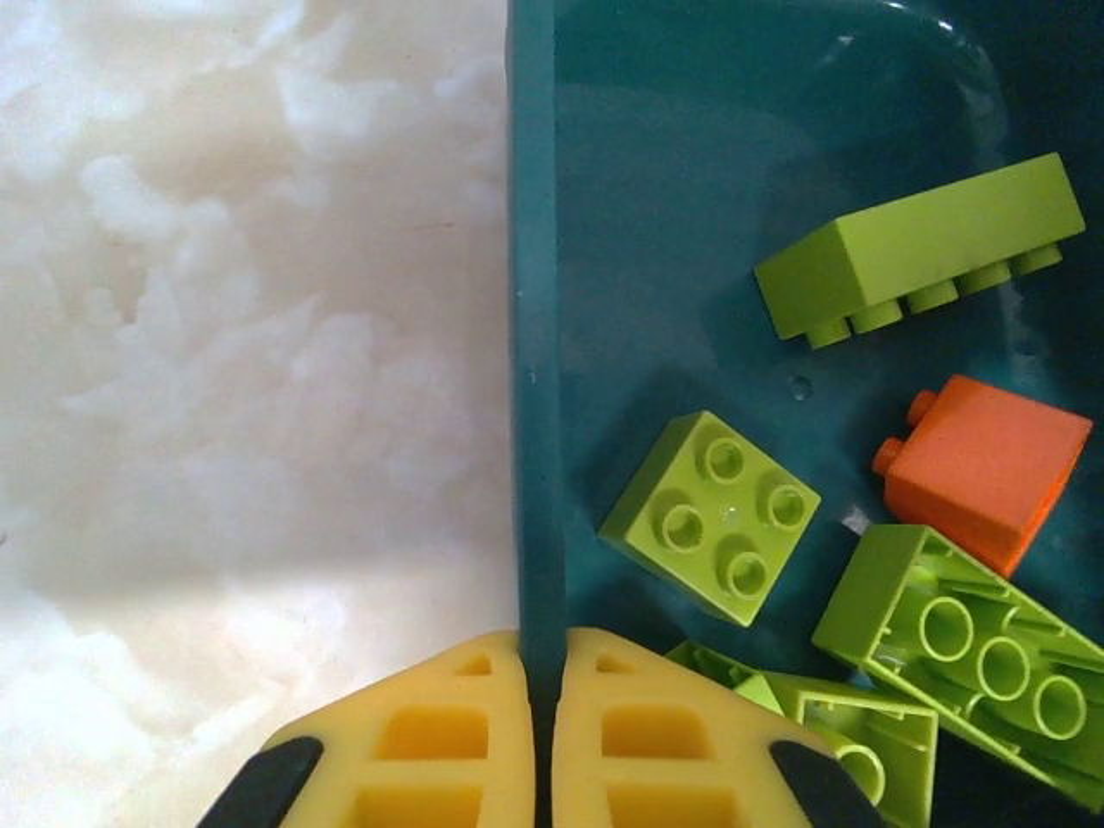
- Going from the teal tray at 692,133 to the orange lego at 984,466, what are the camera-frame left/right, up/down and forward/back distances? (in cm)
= 5.7 to the right / 8.4 down / 2.8 back
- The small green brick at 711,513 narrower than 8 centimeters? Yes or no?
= Yes
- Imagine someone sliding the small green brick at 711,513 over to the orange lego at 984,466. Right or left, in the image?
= right
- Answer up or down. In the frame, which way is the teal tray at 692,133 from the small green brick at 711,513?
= up
